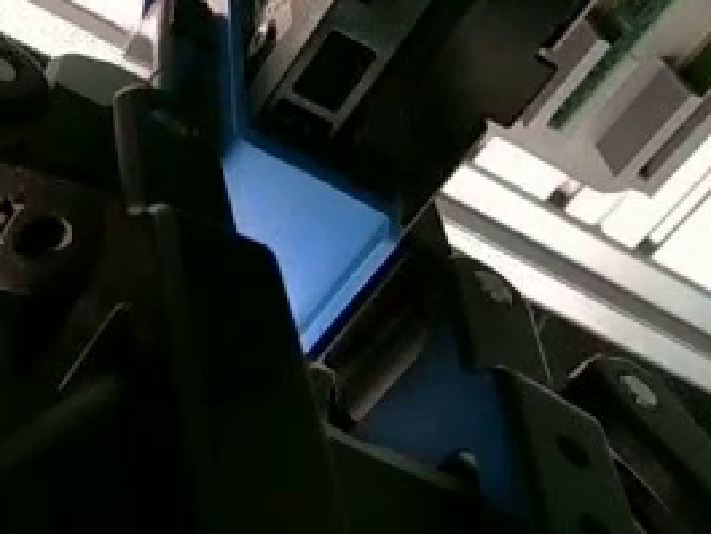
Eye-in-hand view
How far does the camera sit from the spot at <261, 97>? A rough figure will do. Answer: That's 0.14 metres.
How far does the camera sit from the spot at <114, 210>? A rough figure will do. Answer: That's 0.10 metres.
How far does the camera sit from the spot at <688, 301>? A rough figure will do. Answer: That's 0.43 metres.
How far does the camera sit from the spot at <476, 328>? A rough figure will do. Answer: That's 0.12 metres.
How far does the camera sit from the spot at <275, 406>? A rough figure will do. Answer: That's 0.08 metres.
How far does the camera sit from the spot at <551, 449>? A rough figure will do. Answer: That's 0.10 metres.
